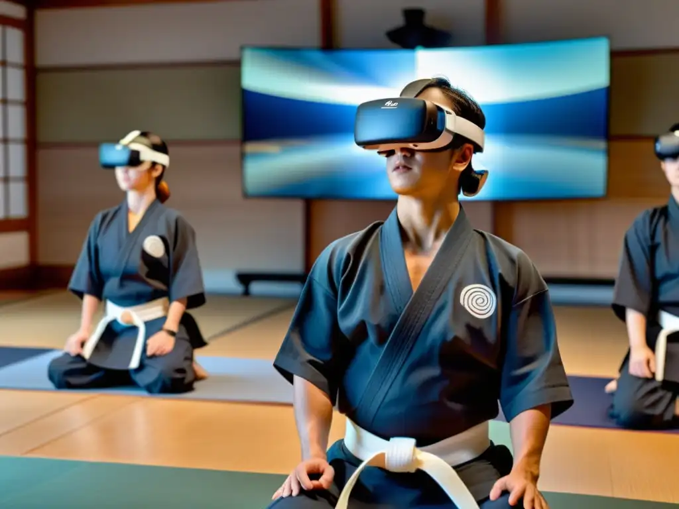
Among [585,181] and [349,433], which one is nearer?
[349,433]

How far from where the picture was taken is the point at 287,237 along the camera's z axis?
22.4ft

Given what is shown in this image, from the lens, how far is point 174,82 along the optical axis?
6.94m

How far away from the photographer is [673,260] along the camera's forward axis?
307cm

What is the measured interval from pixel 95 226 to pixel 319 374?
235 cm

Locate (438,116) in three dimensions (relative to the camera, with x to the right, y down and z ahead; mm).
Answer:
(176, -246, 1501)

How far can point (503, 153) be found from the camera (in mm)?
6180

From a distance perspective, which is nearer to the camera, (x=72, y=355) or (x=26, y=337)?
(x=72, y=355)

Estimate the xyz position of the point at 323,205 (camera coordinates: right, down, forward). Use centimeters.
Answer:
(-13, -39, 680)

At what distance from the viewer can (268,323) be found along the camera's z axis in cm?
525

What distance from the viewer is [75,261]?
23.8 ft

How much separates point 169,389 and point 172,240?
25.2 inches

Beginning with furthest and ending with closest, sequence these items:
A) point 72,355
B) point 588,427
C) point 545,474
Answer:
point 72,355 → point 588,427 → point 545,474

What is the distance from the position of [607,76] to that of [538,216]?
1.17 m

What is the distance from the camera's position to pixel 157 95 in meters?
6.98

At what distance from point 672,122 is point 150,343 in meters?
4.26

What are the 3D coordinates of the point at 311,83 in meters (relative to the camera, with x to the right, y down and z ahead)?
(-0.21, -1.29, 6.38)

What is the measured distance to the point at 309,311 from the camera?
1.66 meters

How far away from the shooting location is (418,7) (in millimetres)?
6438

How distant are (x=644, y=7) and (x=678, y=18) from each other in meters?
0.24

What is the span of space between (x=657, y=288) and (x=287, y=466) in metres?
1.55

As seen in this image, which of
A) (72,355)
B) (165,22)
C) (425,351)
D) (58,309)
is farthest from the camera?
(165,22)

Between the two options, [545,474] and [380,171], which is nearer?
[545,474]
